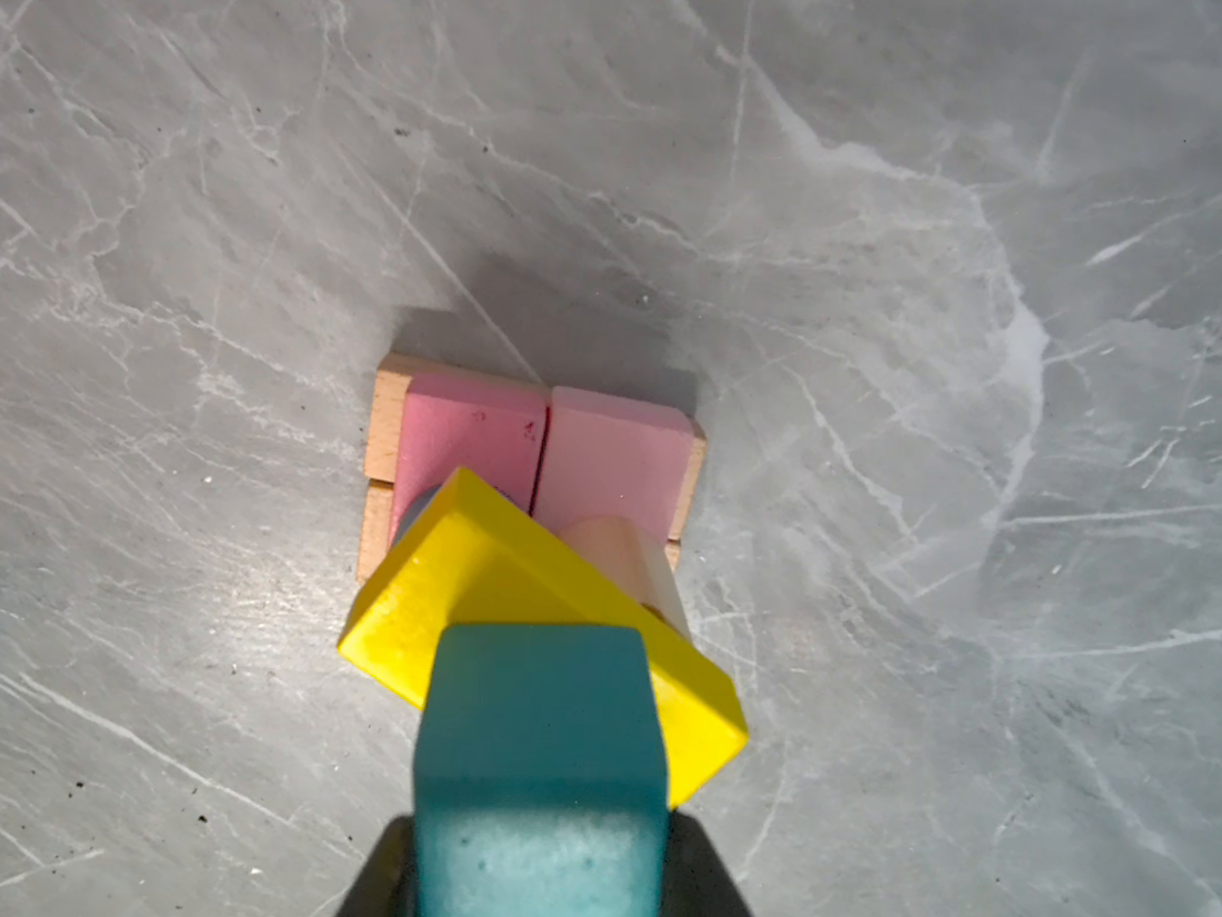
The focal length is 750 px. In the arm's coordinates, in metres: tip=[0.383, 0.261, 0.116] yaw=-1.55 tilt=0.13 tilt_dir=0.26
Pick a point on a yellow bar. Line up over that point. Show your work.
Yellow bar: at (491, 578)
Going straight down, the gripper lands at: (533, 855)
Error right in the image ≈ -0.008 m
Error up in the image ≈ 0.023 m
Image right, in the arm's axes = (cos(yaw), sin(yaw)) = (cos(-1.55), sin(-1.55)) = (0.021, -1.000)
Image up, in the arm's axes = (-sin(yaw), cos(yaw)) = (1.000, 0.021)
Move = error right × image right + error up × image up = -0.008 × (0.021, -1.000) + 0.023 × (1.000, 0.021) = (0.023, 0.008) m
New position = tip + move = (0.383, 0.261) + (0.023, 0.008) = (0.406, 0.269) m
Distance to move = √(0.023² + 0.008²) = 0.024 m
Already lined up (within 0.02 m)? 0.024 ≥ 0.02, so no
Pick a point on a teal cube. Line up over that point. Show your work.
Teal cube: at (533, 718)
Going straight down, the gripper lands at: (533, 855)
Error right in the image ≈ -0.001 m
Error up in the image ≈ 0.016 m
Image right, in the arm's axes = (cos(yaw), sin(yaw)) = (cos(-1.55), sin(-1.55)) = (0.021, -1.000)
Image up, in the arm's axes = (-sin(yaw), cos(yaw)) = (1.000, 0.021)
Move = error right × image right + error up × image up = -0.001 × (0.021, -1.000) + 0.016 × (1.000, 0.021) = (0.016, 0.001) m
New position = tip + move = (0.383, 0.261) + (0.016, 0.001) = (0.399, 0.262) m
Distance to move = √(0.016² + 0.001²) = 0.016 m
Already lined up (within 0.02 m)? 0.016 < 0.02, so yes
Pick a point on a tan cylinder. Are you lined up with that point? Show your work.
Tan cylinder: at (624, 549)
Going straight down, the gripper lands at: (533, 855)
Error right in the image ≈ 0.015 m
Error up in the image ≈ 0.009 m
Image right, in the arm's axes = (cos(yaw), sin(yaw)) = (cos(-1.55), sin(-1.55)) = (0.021, -1.000)
Image up, in the arm's axes = (-sin(yaw), cos(yaw)) = (1.000, 0.021)
Move = error right × image right + error up × image up = 0.015 × (0.021, -1.000) + 0.009 × (1.000, 0.021) = (0.009, -0.015) m
New position = tip + move = (0.383, 0.261) + (0.009, -0.015) = (0.392, 0.246) m
Distance to move = √(0.009² + (-0.015)²) = 0.017 m
Lined up (within 0.02 m)? 0.017 < 0.02, so yes
